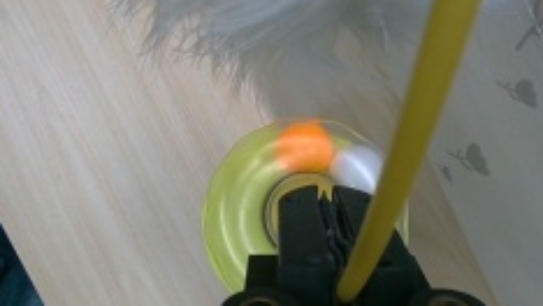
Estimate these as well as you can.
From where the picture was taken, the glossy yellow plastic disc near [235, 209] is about 6.9 inches away.
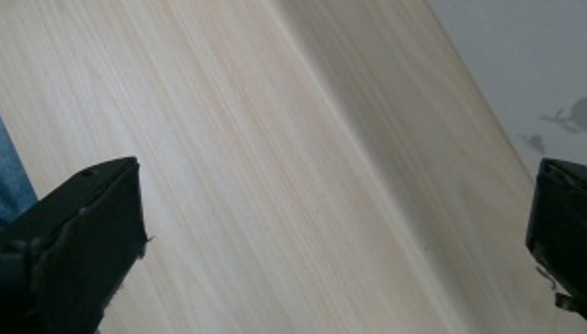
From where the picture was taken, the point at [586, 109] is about 7.3 inches away.
